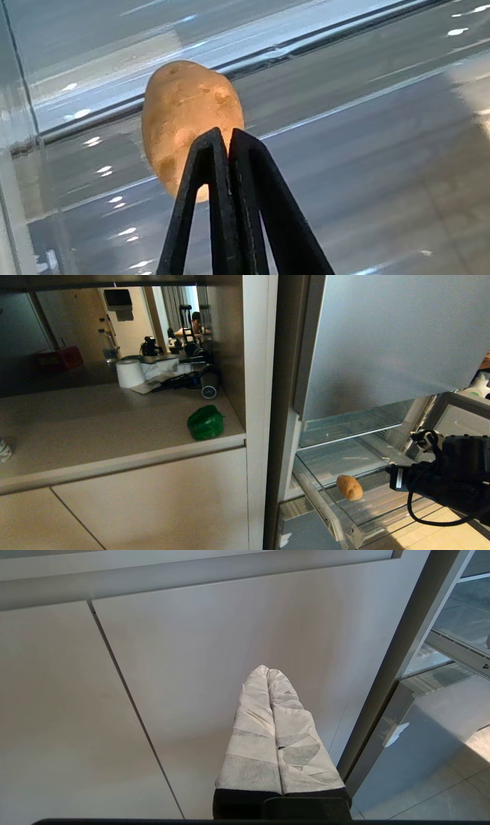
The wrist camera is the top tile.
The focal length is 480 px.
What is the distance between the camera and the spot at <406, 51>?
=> 43.3 centimetres
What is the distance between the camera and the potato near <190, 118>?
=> 26.9 centimetres
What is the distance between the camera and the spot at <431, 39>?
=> 43.8 centimetres
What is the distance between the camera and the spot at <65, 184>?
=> 38.3 centimetres
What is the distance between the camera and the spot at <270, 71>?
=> 42.2 centimetres
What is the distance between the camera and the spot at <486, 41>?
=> 43.9 centimetres
